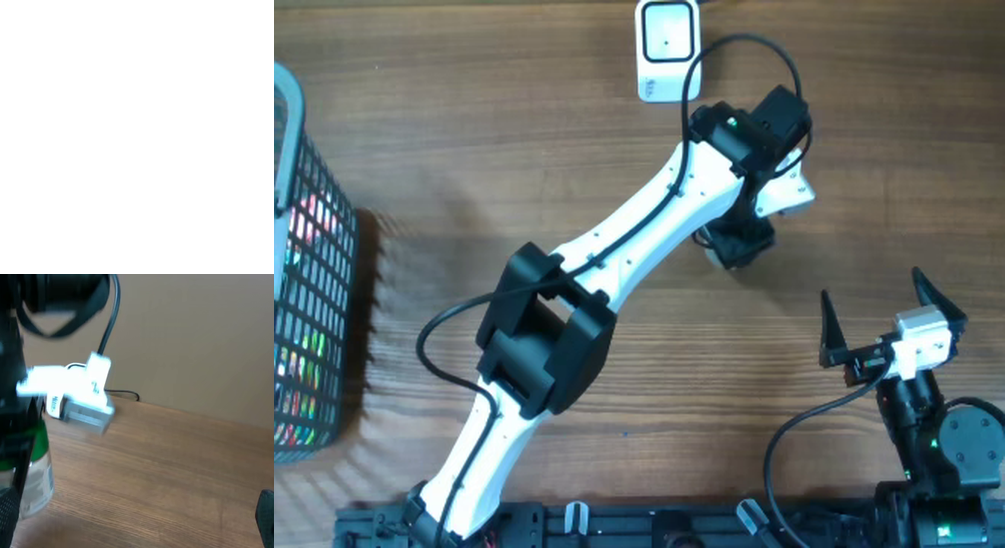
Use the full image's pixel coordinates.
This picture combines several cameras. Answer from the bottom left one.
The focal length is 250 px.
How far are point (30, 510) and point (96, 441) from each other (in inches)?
9.32

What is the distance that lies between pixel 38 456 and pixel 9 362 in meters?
0.081

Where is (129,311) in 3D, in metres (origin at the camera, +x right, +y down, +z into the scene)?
(-0.017, -0.228, 0.565)

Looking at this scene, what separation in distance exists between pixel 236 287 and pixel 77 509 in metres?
0.504

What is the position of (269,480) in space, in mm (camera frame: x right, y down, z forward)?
(231, 120, 427)

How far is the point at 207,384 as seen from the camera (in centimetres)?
59.7

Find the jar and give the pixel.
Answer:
[37, 475]

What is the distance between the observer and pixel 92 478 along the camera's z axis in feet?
1.210

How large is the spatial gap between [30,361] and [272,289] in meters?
0.603

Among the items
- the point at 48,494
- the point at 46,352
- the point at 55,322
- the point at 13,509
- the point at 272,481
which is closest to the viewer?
the point at 13,509

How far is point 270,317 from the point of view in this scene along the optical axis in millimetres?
509

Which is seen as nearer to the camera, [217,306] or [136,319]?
[217,306]

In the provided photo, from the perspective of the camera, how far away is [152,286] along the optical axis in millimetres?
532

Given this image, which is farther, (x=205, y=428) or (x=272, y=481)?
(x=205, y=428)

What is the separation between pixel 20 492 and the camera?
0.201 m

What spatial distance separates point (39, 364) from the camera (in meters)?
0.675

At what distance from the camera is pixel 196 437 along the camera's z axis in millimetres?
522

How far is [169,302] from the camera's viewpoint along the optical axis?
539 mm
